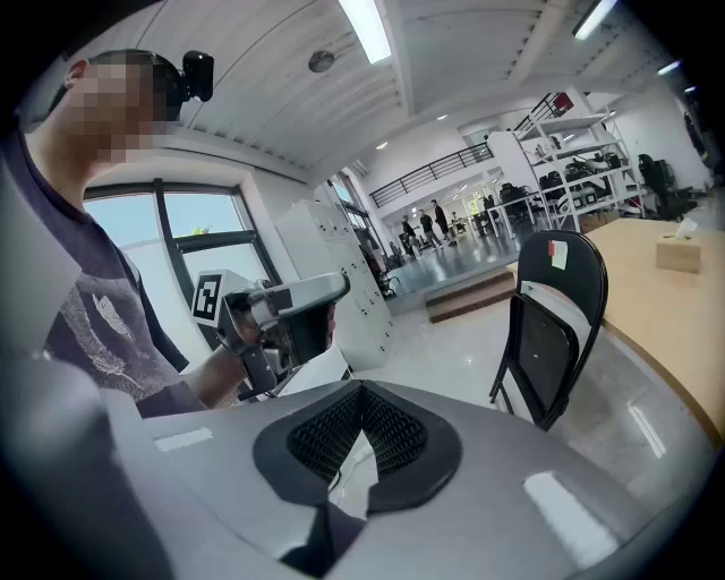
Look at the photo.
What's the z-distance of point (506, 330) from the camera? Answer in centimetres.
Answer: 127.5
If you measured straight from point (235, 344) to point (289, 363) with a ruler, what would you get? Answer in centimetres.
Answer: 6.8
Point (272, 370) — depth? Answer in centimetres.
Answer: 17.0
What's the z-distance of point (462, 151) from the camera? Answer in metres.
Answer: 4.995
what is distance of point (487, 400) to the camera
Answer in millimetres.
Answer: 837
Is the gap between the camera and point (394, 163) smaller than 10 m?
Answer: yep
